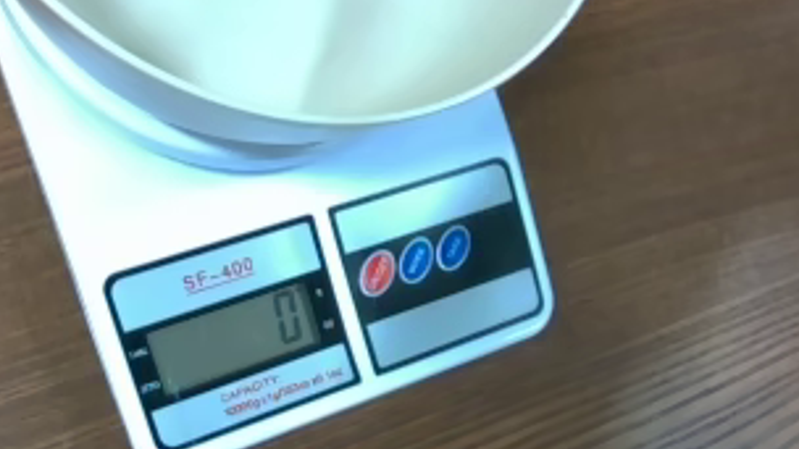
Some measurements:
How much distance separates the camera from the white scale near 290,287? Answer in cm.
It's roughly 26.3 centimetres from the lens.
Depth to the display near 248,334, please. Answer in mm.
The depth is 259 millimetres.
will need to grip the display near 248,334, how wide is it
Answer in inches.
That'd be about 0.7 inches.
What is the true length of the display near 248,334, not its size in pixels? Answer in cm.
5.0 centimetres or so.
